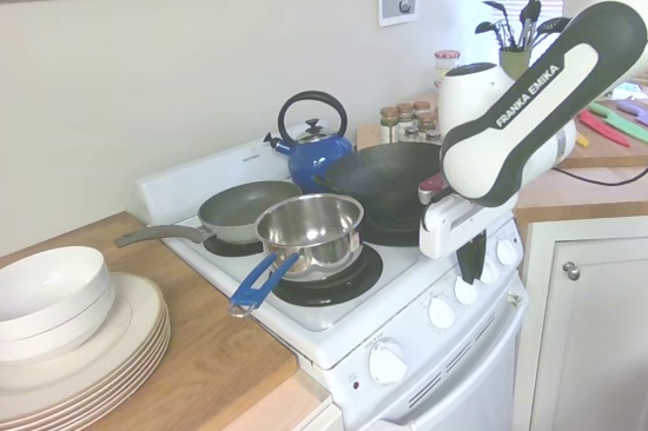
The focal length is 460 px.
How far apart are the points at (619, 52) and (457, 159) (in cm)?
18.6
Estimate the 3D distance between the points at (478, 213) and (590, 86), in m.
0.317
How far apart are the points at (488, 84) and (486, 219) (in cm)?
22.3
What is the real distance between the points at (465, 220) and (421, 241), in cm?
7.1
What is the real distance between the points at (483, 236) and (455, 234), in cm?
8.7
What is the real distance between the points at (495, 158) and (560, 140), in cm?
10.6
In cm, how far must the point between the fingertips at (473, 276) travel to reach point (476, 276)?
1.5
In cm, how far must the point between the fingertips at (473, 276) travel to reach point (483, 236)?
7.8
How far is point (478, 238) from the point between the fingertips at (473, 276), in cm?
7.9
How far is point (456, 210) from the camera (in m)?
0.640
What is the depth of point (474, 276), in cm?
73.3
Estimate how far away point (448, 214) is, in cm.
63.1
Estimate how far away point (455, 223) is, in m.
0.652
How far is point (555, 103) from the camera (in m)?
0.422
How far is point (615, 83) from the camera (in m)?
0.401
